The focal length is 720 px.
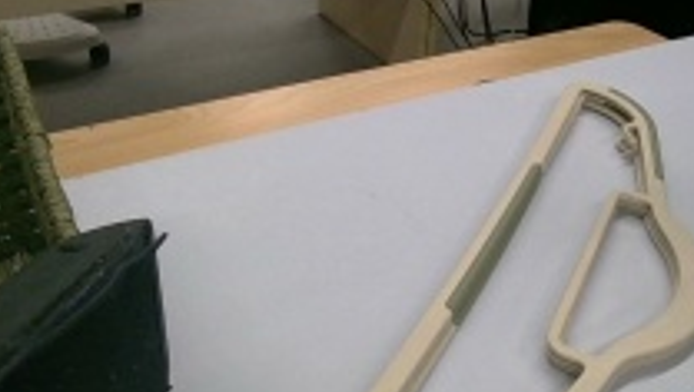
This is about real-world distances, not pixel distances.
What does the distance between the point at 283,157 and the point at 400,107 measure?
108 mm

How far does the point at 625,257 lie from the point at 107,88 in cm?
164.4

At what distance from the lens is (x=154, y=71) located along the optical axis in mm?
1926

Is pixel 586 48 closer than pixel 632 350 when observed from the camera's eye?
No

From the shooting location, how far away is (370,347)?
1.127 feet

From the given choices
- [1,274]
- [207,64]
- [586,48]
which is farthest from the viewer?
[207,64]

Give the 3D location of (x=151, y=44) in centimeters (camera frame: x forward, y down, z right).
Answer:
(206.5, -41.9, -53.7)

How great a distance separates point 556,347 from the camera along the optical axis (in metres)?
0.337

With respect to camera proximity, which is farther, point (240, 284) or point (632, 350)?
point (240, 284)

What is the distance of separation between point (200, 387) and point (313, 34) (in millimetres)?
1921

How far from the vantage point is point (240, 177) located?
1.504 feet

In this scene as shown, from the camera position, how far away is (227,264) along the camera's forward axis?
15.38 inches

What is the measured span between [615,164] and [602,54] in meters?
0.228

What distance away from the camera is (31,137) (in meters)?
0.261

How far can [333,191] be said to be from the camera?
44.8 cm

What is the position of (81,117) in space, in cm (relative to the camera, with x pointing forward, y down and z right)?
(172.3, -17.9, -60.5)

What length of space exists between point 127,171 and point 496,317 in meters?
0.244

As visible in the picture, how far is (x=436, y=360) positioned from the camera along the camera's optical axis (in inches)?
13.19

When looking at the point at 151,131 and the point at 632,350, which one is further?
the point at 151,131

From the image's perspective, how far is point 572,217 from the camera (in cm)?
43.3

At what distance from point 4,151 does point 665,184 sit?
0.390 metres

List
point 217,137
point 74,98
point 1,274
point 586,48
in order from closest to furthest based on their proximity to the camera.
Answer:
point 1,274 → point 217,137 → point 586,48 → point 74,98

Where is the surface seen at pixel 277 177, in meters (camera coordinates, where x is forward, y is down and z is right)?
(0.460, -0.011, -0.042)
